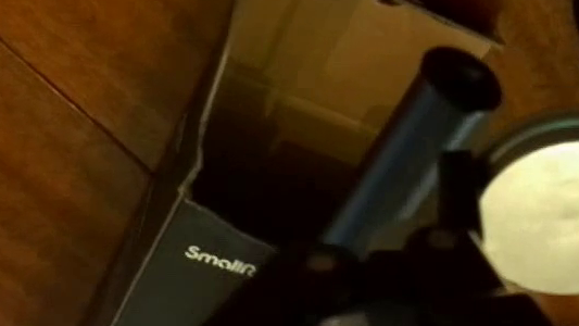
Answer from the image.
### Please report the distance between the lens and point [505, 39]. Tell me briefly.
27.4 cm from the camera.

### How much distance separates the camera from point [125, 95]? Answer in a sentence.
That's 32.0 cm.

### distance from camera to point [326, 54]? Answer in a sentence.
It's roughly 28.6 cm from the lens.

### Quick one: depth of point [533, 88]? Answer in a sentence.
It's about 28.8 cm away.

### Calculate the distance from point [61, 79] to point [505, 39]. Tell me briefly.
Close to 16.7 cm.

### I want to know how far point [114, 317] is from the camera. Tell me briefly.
Estimated at 30.8 cm.

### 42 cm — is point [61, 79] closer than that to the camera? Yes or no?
Yes

